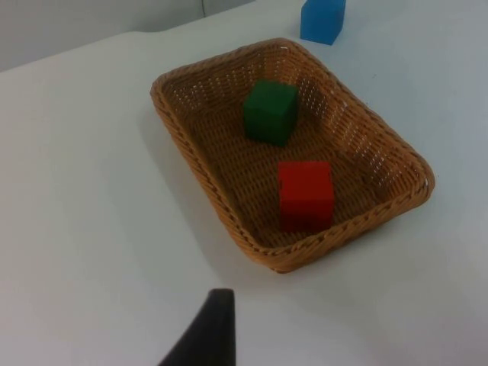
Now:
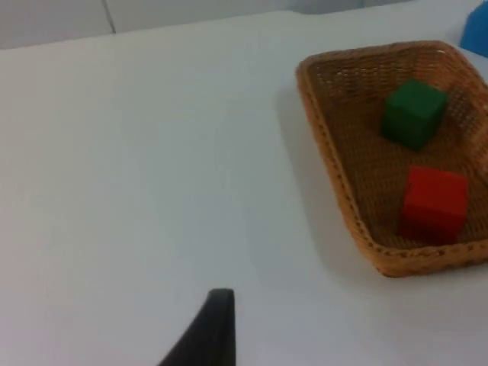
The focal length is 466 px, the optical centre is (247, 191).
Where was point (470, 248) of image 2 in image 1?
[344, 228]
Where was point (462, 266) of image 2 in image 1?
[344, 244]
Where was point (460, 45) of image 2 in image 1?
[300, 36]
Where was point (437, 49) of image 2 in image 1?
[280, 46]
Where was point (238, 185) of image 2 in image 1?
[117, 221]
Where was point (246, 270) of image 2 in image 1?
[144, 307]
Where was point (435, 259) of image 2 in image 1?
[317, 247]
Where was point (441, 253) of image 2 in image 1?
[320, 240]
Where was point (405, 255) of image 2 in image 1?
[289, 250]
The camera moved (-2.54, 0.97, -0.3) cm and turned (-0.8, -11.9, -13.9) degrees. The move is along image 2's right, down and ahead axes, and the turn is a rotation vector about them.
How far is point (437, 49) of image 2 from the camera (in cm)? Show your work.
Same point in image 1: (280, 46)
Lens distortion: small
Corrected for the turn = (280, 46) rotated by (0.8, 11.9, 13.9) degrees = (417, 57)
Shift in x = 417 − 437 = -20 px
Pixels from centre = 417 − 247 = 170 px
Depth = (focal length × move right − pixels from centre × move ahead) / shift = (466 × (-2.54) − 170 × (-0.3)) / (-20) = (-1183.64 − (-51)) / (-20) = -1132.64 / (-20) = 56.6 cm
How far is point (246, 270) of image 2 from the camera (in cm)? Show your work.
Same point in image 1: (144, 307)
Lens distortion: small
Corrected for the turn = (144, 307) rotated by (0.8, 11.9, 13.9) degrees = (219, 281)
Shift in x = 219 − 246 = -27 px
Pixels from centre = 219 − 247 = -28 px
Depth = (focal length × move right − pixels from centre × move ahead) / shift = (466 × (-2.54) − (-28) × (-0.3)) / (-27) = (-1183.64 − 8.4) / (-27) = -1192.04 / (-27) = 44.1 cm
